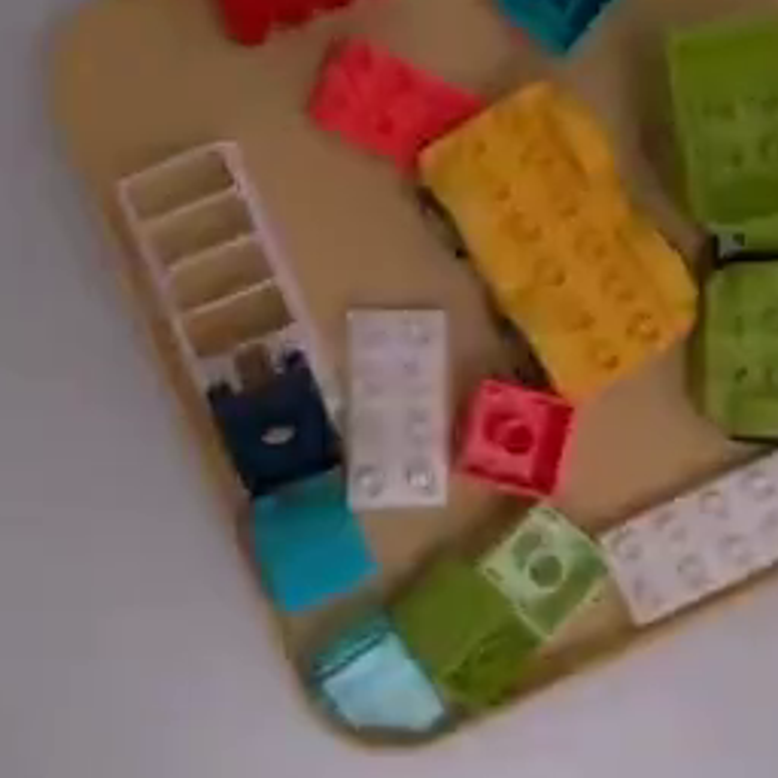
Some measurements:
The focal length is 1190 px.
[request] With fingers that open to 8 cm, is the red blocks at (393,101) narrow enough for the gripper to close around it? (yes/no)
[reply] Yes.
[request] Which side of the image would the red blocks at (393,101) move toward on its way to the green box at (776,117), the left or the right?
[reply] Right.
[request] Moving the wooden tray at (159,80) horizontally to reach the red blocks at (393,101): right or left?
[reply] Right.
